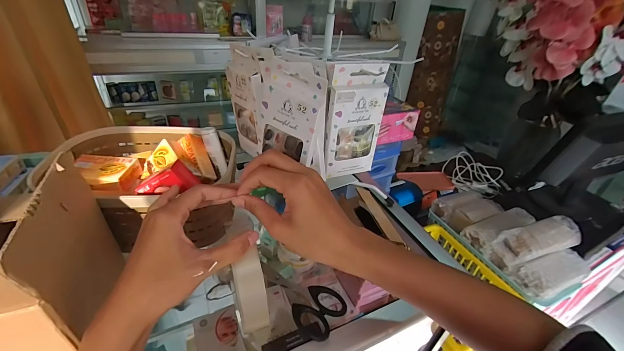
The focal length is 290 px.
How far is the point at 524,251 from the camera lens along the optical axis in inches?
20.91

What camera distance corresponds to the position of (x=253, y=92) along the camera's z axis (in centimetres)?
33.0

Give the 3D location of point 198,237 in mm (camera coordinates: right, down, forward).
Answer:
(-141, 77, 362)

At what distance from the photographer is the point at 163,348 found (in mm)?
663

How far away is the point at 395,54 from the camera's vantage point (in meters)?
1.926

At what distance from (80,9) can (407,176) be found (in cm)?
180.0

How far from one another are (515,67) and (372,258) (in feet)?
3.142

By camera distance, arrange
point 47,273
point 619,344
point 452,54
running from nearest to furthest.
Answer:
point 47,273, point 619,344, point 452,54

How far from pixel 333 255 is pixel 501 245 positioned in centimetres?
49.0

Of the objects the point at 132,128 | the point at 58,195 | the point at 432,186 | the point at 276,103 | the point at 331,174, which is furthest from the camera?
the point at 432,186

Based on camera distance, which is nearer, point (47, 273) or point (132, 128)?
point (47, 273)

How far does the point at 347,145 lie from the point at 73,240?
285 millimetres

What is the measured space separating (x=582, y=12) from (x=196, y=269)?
993 millimetres

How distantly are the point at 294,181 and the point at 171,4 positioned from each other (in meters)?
1.856

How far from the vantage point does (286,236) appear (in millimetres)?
261

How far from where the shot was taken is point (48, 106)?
2.962ft

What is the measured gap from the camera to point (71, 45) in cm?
104.5

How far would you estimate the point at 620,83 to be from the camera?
92.6cm

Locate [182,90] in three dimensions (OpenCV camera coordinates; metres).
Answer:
(-0.720, -0.470, 1.614)

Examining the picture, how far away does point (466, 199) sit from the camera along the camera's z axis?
71.2 cm

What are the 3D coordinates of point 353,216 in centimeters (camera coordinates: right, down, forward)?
(5.1, 5.0, 35.4)

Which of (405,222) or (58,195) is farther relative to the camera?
(405,222)
